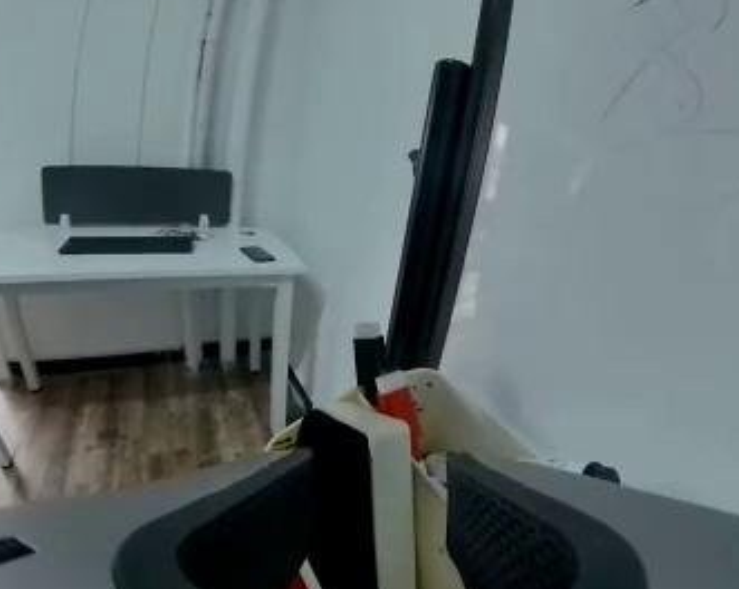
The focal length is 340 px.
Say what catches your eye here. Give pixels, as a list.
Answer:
- eraser (342, 527)

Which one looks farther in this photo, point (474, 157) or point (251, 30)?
point (251, 30)

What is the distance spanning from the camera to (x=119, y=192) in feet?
3.81

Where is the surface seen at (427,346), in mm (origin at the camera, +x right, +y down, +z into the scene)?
(33, 30, 191)

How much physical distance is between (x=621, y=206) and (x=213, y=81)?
1.63 metres

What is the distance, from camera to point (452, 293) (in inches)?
6.84

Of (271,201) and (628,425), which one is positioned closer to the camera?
(628,425)

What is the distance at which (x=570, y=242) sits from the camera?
0.12 m

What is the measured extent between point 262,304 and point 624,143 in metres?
1.70

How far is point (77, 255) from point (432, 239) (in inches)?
46.93

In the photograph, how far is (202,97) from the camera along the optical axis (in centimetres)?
122.1

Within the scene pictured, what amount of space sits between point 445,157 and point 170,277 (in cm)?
98.5

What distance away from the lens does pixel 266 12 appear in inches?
46.46

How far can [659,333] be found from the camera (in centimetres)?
8.8

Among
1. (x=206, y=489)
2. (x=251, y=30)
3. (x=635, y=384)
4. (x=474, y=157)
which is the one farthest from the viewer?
(x=251, y=30)

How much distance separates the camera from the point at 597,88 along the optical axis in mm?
96

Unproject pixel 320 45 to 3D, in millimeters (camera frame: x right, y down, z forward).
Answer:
(-204, -981, 1144)

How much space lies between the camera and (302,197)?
1.31 metres
